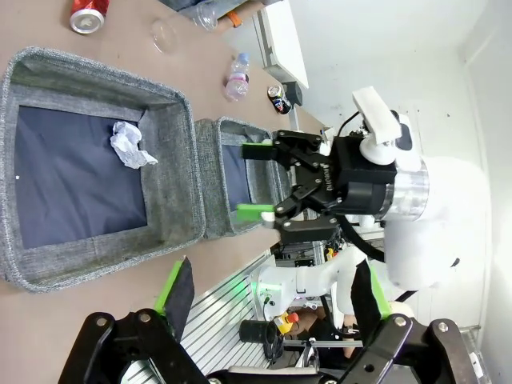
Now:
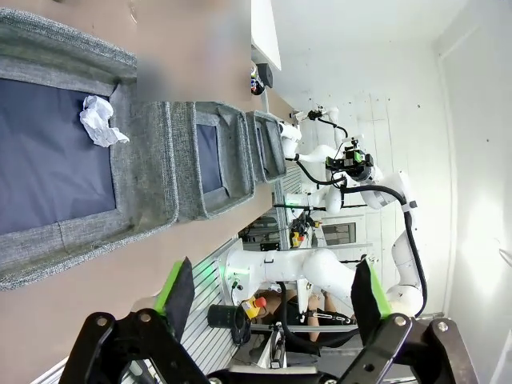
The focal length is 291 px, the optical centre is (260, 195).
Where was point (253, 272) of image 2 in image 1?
[284, 288]
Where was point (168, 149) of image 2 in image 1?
[194, 169]
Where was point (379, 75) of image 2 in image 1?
[407, 87]
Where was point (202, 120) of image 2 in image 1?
[230, 141]
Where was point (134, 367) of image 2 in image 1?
hidden
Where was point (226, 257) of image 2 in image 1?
[258, 273]
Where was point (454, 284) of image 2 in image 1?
[490, 295]
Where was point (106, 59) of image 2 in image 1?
[131, 88]
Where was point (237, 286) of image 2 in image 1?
[269, 302]
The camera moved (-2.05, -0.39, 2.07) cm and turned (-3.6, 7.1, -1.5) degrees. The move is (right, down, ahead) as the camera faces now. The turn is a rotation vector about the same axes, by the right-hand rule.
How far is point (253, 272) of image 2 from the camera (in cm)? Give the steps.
Match in image 1: (284, 288)
Lens distortion: small
Without the rotation = (284, 288) rotated by (3.6, -7.1, 1.5) degrees = (246, 268)
Shift in x = 246 - 253 = -7 px, too small to triangulate
Estimated depth: about 99.6 cm
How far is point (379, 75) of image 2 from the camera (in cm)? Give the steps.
Match in image 1: (407, 87)
Lens distortion: too large to triangulate
Estimated depth: about 332.2 cm
